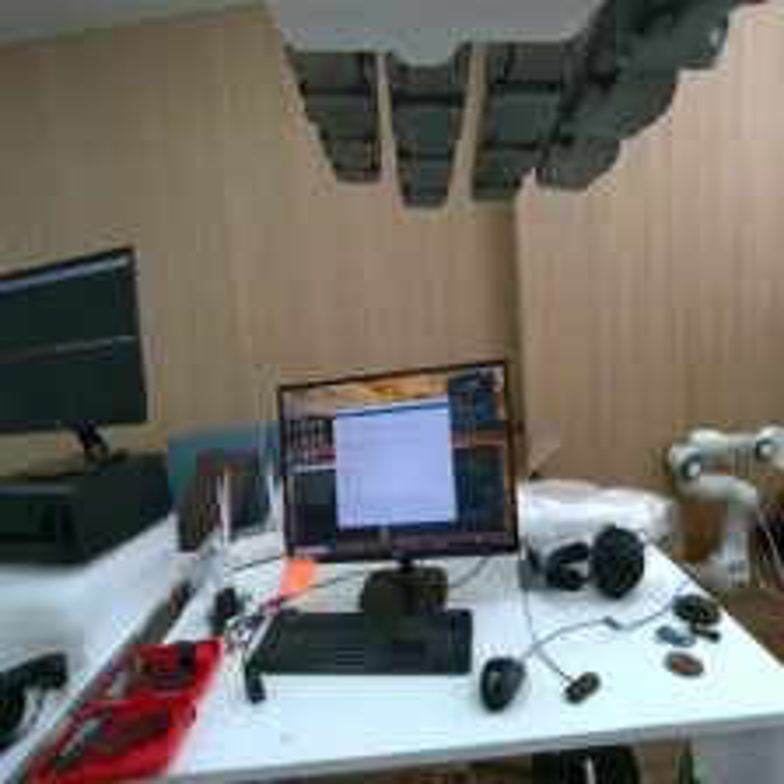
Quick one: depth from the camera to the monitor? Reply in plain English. Along the camera's viewing axis, the monitor is 107.7 cm out.
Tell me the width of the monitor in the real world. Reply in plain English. In reality, the monitor is 51.7 cm wide.
